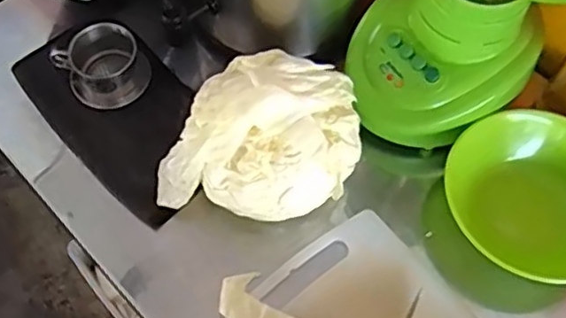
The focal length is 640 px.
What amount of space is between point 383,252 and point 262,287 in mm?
125

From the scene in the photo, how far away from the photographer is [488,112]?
2.151 ft

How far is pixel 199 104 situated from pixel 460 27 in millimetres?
260

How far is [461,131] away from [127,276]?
0.369 metres

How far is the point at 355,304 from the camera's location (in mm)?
625

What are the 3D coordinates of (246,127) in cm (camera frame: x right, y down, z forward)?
(-3.4, -2.9, 60.1)

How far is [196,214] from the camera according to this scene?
2.201ft

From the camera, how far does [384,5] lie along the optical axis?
692 millimetres

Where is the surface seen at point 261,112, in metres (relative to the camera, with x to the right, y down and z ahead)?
(-0.020, -0.044, 0.597)

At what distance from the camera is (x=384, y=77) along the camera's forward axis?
26.38 inches

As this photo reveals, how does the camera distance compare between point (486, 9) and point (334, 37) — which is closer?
point (486, 9)

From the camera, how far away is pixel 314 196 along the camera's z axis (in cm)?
61.6

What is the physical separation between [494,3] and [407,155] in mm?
203

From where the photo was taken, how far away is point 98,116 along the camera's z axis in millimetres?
707

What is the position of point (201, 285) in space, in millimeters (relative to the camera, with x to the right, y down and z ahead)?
(-83, 129, 652)

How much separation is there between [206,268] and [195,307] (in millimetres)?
40

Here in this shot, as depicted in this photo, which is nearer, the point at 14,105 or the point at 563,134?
the point at 563,134

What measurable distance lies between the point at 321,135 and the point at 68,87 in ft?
1.024

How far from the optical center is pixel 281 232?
67.9cm

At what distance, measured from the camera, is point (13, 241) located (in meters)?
1.452
